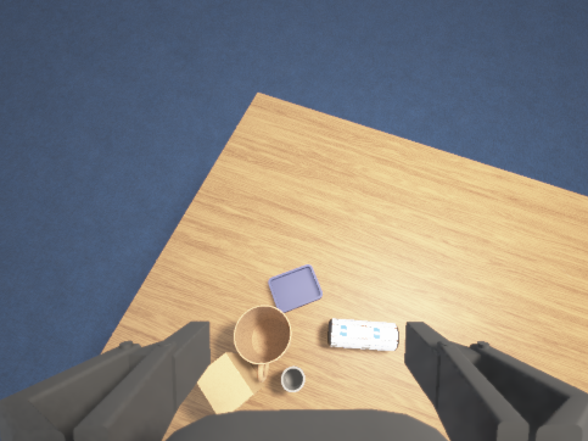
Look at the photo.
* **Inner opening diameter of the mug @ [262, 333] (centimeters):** 9.0
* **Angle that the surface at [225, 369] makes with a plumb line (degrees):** 89
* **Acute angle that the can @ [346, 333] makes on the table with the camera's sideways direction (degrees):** 6
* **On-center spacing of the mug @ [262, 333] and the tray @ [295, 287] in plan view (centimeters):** 11.1
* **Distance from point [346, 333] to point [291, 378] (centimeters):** 13.8
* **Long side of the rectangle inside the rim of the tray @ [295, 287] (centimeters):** 9.0
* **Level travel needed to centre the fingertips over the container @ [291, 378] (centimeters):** 5.0
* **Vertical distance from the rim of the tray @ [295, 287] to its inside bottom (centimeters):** 1.1
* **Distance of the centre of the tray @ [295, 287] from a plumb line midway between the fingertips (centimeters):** 13.1
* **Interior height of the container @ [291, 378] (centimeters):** 5.4
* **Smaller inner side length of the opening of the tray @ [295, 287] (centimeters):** 6.9
